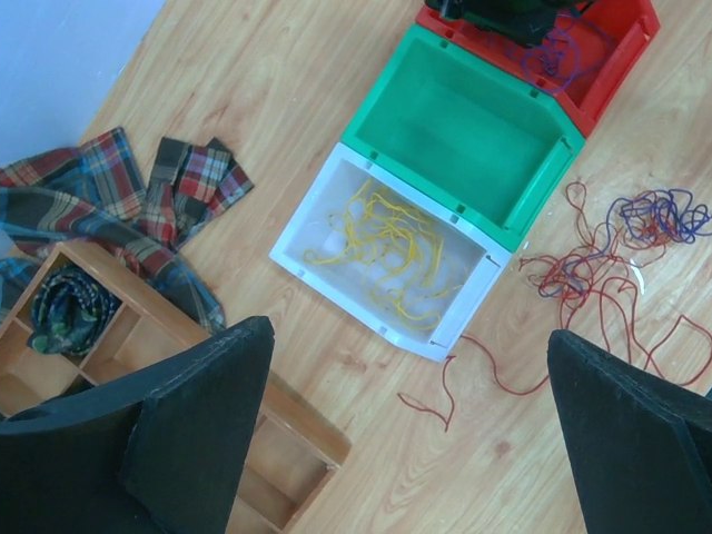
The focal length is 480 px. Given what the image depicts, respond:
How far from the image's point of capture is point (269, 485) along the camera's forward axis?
503 mm

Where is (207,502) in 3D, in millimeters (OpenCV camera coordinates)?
(-33, 53, 111)

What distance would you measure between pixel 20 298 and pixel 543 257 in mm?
509

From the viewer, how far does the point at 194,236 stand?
1.812 ft

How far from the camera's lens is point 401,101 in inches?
18.20

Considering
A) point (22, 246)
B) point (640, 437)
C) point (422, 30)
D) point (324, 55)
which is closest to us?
point (640, 437)

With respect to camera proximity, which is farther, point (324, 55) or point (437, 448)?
point (324, 55)

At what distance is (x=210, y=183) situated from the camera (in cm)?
53.6

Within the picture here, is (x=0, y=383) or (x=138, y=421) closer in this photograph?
(x=138, y=421)

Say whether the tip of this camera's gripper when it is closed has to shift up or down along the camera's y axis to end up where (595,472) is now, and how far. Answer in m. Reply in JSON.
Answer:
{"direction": "down", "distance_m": 0.026}

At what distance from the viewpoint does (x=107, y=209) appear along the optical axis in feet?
1.86

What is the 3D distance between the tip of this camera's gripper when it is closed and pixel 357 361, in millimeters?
355

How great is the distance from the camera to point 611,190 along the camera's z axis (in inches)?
16.99

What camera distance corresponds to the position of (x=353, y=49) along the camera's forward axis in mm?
511

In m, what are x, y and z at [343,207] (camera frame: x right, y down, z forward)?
(-0.011, -0.058, 0.474)

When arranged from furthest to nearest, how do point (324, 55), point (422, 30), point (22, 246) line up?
point (22, 246) → point (324, 55) → point (422, 30)

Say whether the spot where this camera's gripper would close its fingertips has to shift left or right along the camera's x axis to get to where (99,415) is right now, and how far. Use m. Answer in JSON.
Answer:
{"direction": "left", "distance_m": 0.055}

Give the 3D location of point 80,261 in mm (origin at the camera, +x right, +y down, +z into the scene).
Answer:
(-261, -5, 487)

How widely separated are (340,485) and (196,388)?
43.9 cm

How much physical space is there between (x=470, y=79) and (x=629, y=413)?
0.39 metres

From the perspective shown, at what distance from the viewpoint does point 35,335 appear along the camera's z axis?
0.47 metres

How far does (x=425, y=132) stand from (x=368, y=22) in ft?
0.45

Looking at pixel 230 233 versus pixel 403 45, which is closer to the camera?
pixel 403 45

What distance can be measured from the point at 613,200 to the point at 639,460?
0.41 m

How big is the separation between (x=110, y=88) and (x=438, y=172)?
1.315ft

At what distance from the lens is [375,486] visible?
484 mm

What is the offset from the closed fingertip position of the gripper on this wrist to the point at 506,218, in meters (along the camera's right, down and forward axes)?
(0.120, -0.064, 0.275)
